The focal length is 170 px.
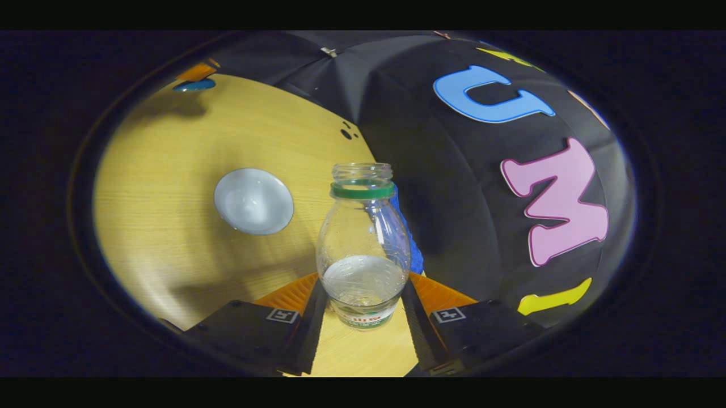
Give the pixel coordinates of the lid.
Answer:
(194, 86)

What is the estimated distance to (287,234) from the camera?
21.4 centimetres

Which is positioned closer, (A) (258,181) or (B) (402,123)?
(A) (258,181)

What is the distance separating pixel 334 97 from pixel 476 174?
2.055 ft

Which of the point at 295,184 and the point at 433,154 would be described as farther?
the point at 433,154

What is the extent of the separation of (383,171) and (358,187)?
0.056 ft

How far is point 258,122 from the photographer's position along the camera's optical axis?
231 mm

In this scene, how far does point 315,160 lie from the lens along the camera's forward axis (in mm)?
317

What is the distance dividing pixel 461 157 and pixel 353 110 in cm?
48.0

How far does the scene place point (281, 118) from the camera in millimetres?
281

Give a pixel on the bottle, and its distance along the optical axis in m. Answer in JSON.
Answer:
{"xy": [363, 249], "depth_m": 0.097}

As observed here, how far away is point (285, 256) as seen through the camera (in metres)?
0.195

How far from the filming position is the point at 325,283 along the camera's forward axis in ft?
0.358

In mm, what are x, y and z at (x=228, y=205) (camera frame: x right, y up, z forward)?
(-150, 15, 144)

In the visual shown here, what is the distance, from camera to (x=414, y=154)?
1.537 feet

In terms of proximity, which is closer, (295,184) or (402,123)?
(295,184)

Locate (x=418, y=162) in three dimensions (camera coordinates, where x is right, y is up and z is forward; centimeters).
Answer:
(16.4, 18.4, 46.7)

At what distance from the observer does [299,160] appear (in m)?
0.285

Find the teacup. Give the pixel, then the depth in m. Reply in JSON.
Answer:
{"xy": [253, 201], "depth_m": 0.171}

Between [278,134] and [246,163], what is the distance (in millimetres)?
113
